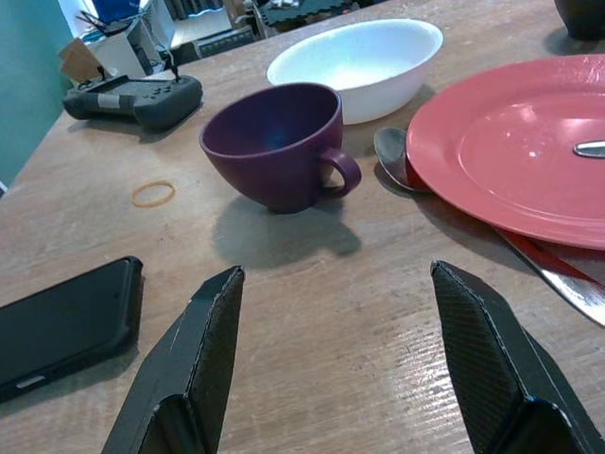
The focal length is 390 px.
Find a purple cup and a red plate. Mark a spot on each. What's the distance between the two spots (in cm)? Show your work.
Purple cup: pixel (269, 142), depth: about 30.6 cm
Red plate: pixel (492, 141), depth: about 26.8 cm
Difference across the image: about 16.0 cm
Depth difference = 30.6 - 26.8 = 3.8 cm
Straight-line distance = sqrt(difference across the image^2 + depth difference^2) = sqrt(16.0^2 + 3.8^2) = 16.4 cm
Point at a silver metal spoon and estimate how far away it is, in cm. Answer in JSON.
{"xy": [579, 288], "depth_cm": 17.8}
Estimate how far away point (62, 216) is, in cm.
36.6
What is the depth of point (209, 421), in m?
0.074
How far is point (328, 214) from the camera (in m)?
0.265
